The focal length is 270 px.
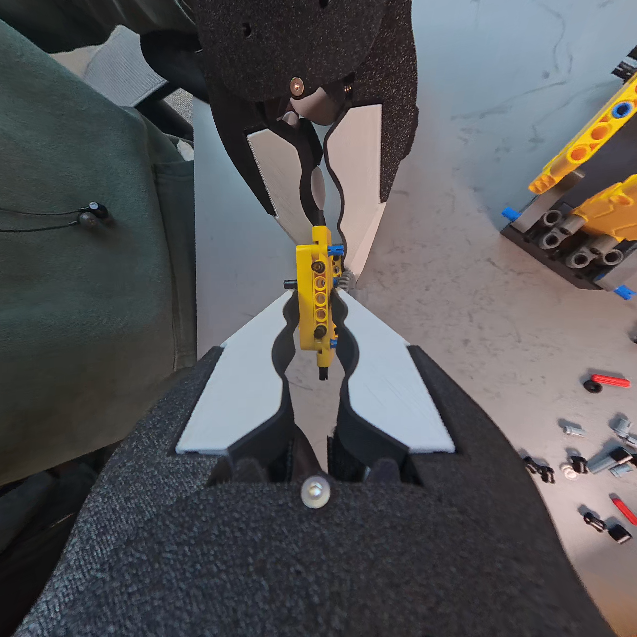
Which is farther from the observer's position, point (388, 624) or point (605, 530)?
point (605, 530)

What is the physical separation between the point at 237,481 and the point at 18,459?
286 millimetres

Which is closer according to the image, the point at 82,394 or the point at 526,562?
the point at 526,562

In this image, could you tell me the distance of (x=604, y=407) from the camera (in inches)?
6.50

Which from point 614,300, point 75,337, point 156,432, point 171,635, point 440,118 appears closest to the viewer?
point 171,635

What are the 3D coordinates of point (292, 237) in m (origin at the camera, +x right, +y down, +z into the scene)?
(-0.016, -0.049, 0.161)

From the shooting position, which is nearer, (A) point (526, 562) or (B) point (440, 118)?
(A) point (526, 562)

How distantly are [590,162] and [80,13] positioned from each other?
0.390 metres

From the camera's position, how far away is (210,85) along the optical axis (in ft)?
0.390

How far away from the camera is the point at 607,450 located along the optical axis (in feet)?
0.549

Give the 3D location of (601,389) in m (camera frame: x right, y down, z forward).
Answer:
(0.171, 0.042, 0.161)

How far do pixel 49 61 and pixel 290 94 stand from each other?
0.247 metres

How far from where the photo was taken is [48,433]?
22.5 cm

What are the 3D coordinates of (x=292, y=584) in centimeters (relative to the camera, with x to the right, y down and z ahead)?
(-0.4, 4.0, 4.1)

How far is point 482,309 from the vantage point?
0.183m

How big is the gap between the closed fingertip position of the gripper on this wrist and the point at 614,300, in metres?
0.173

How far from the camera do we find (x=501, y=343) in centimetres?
18.2

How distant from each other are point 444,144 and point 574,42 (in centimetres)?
7.4

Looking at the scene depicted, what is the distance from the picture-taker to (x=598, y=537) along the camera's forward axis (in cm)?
17.5

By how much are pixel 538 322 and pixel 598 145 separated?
10.6 cm

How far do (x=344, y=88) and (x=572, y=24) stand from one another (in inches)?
5.92

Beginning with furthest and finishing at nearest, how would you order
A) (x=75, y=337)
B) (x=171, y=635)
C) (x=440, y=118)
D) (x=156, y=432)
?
(x=75, y=337) → (x=440, y=118) → (x=156, y=432) → (x=171, y=635)

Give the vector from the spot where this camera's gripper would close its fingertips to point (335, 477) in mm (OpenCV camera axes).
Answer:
(15, 156, 85)

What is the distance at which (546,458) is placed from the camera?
18.1cm

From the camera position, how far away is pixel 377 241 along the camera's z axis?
0.205 meters

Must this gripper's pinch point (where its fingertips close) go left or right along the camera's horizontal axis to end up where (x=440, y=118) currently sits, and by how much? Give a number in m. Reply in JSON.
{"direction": "right", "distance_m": 0.081}

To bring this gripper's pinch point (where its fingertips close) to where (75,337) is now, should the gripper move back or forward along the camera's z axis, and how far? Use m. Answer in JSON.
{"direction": "forward", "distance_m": 0.068}
